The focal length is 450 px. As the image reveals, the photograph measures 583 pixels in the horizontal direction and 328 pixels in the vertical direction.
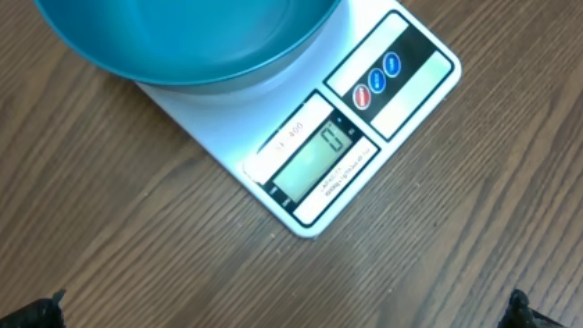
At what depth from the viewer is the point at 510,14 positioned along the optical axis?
1.013ft

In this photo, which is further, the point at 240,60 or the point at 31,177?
the point at 31,177

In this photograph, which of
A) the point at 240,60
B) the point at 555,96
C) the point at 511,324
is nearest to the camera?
the point at 511,324

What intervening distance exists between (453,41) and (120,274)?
269 mm

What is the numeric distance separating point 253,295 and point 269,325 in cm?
2.1

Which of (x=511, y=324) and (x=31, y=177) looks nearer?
(x=511, y=324)

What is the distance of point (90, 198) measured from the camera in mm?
296

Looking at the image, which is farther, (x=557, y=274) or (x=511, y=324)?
(x=557, y=274)

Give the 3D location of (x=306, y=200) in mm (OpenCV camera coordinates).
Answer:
(9, 22, 275)

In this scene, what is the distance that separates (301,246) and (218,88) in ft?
0.388

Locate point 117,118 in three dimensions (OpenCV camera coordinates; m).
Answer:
(-0.119, -0.031, 0.305)

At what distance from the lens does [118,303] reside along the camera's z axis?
0.283 m

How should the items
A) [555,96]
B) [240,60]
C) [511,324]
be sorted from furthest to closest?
[555,96], [240,60], [511,324]

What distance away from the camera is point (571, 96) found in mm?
297

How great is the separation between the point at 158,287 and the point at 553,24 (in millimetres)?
315

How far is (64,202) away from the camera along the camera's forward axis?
29.6cm

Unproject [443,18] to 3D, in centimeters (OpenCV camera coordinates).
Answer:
(10.4, -9.9, 31.0)

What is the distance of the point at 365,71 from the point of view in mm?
284

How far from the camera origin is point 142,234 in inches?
11.43

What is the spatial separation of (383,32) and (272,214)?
136 millimetres

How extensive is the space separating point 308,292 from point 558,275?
0.509 feet

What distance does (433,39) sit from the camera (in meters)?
0.291

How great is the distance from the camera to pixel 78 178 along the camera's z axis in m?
0.298
